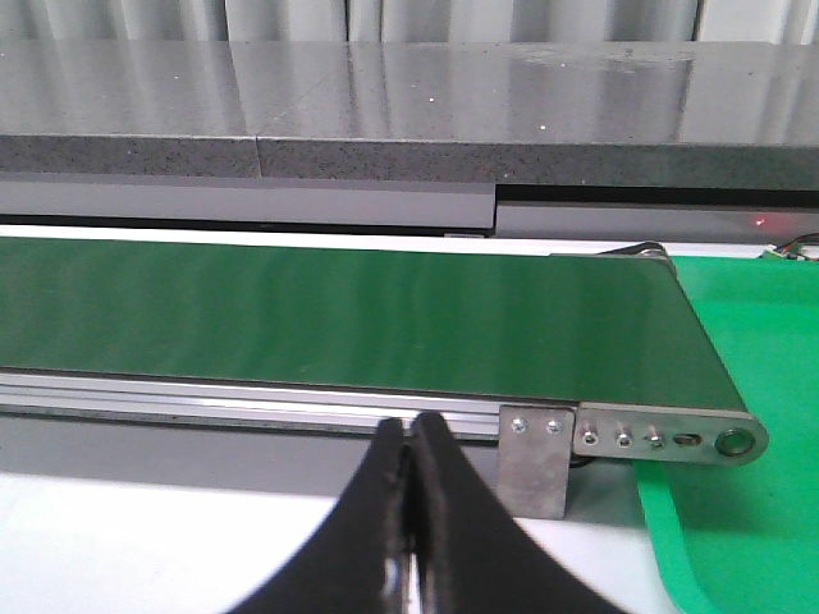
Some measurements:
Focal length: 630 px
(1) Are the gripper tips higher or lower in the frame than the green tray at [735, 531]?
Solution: higher
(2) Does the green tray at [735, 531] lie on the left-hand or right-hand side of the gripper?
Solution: right
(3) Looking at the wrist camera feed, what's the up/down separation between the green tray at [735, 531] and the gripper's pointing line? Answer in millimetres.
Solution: down: 143 mm
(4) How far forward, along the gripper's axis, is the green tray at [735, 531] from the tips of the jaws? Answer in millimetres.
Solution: 148 mm
